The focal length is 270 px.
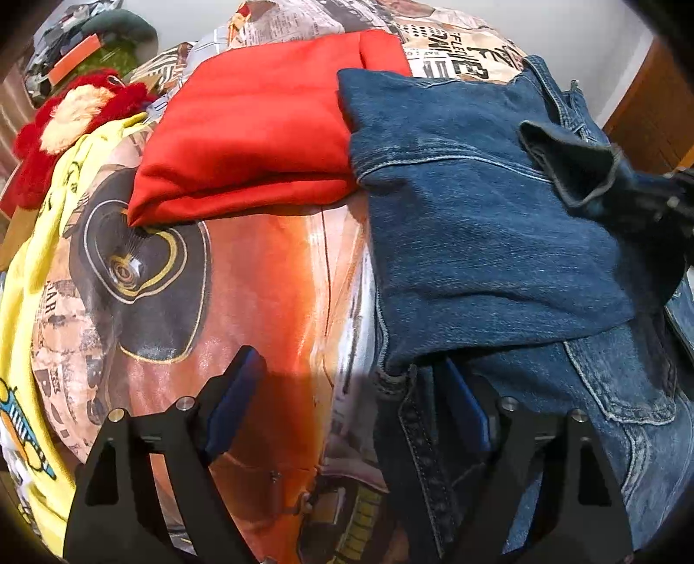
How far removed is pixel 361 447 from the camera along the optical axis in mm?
107

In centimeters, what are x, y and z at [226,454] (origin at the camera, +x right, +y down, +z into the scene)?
(-5.8, 8.4, 9.8)

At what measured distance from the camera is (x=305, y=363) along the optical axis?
127mm

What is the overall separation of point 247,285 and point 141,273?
7.4 cm

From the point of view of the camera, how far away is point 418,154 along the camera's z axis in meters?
0.126

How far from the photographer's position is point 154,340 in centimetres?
10.9

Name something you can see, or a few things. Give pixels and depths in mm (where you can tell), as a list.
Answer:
- red plush toy (65,122)
- folded red garment (260,130): 139 mm
- blue denim jacket (477,226): 100 mm
- printed bedspread (260,282): 141 mm
- yellow garment (26,269)

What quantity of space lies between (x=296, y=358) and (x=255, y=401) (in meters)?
0.031

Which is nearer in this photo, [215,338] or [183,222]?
[215,338]

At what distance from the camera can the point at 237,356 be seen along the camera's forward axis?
96 mm

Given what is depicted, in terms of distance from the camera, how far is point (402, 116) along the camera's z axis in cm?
13.6

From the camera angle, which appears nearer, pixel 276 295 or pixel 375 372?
pixel 375 372

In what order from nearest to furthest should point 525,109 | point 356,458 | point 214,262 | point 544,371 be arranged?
point 544,371
point 356,458
point 214,262
point 525,109

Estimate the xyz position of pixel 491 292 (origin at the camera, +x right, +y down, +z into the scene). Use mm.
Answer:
(54, 5, 90)

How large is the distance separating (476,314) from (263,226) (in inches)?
5.19

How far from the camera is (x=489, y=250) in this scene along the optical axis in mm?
97

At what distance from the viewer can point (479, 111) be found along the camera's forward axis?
0.502ft

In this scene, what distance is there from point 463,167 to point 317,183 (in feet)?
0.300
